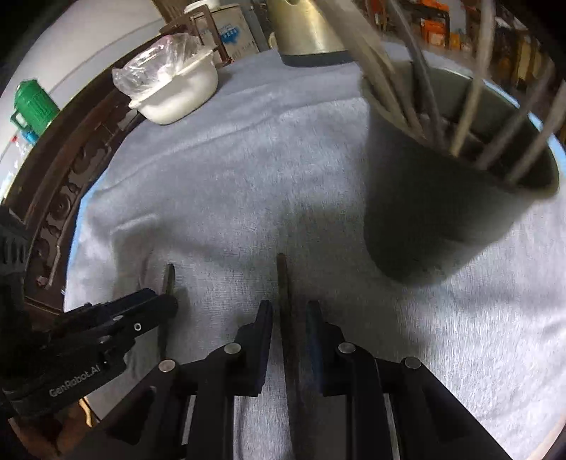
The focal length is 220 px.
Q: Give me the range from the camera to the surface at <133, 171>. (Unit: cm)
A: approximately 26.9 cm
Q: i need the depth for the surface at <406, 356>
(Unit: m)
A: approximately 0.102 m
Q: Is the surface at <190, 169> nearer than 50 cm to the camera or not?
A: yes
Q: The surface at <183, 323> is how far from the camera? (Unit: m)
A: approximately 0.147 m
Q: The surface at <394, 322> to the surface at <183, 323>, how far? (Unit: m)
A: approximately 0.148 m
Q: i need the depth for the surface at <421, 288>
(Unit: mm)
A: approximately 113 mm
